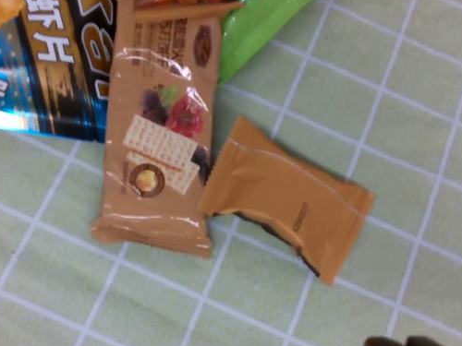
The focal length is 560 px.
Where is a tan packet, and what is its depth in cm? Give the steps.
Location: (291, 198)
Opposite edges: (216, 160), (355, 240)
Size in the image = sqrt((355 - 216)^2 + (240 - 160)^2) = 160 px
Physical size: about 8.2 cm
Depth = focal length * physical size / size in the image = 560 * 8.2 / 160 = 28.7 cm
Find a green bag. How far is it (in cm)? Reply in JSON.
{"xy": [254, 28], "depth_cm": 28.5}
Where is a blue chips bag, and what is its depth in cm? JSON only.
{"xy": [23, 69], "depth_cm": 27.4}
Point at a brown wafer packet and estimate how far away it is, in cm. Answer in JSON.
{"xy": [161, 151], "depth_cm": 27.7}
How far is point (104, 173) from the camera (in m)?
0.272
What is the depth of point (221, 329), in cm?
27.7
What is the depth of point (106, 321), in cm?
27.1
